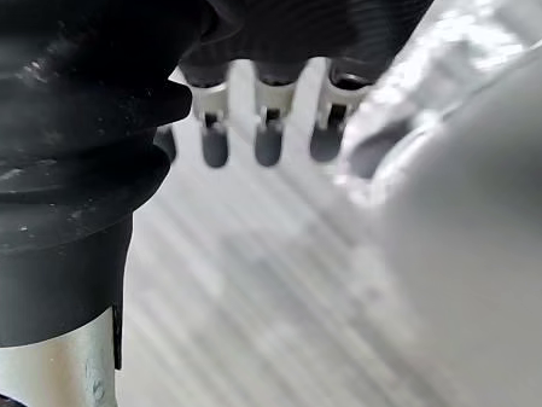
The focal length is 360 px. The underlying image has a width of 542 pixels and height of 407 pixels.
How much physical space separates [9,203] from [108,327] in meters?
0.032

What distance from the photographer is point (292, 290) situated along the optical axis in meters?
0.635

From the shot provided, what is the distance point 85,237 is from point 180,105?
2.6cm

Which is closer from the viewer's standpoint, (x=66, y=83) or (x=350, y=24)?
(x=66, y=83)

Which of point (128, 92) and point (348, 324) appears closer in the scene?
point (128, 92)

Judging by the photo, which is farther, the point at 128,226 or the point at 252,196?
the point at 252,196

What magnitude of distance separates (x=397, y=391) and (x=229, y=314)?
0.973 feet

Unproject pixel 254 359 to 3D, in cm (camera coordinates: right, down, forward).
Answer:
(-3.1, 28.4, 66.9)

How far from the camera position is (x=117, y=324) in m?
0.071

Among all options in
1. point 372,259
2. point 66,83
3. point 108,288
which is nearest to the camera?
point 66,83

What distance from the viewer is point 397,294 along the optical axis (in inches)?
23.79

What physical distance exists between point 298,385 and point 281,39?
0.681 meters

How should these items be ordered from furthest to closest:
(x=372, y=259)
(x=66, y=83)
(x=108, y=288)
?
1. (x=372, y=259)
2. (x=108, y=288)
3. (x=66, y=83)

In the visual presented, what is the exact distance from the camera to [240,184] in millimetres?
623

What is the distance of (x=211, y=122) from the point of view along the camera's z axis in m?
0.151

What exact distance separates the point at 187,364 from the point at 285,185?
400mm

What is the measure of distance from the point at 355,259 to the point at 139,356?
1.557 feet

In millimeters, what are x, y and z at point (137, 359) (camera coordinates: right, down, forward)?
(-274, 322, 727)

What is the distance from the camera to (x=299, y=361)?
2.142 ft

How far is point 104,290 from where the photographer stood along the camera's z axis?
0.063 metres

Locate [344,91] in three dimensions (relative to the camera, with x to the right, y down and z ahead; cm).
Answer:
(2.4, -3.7, 12.4)

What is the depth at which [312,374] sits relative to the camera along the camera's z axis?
652mm

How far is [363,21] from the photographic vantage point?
79mm
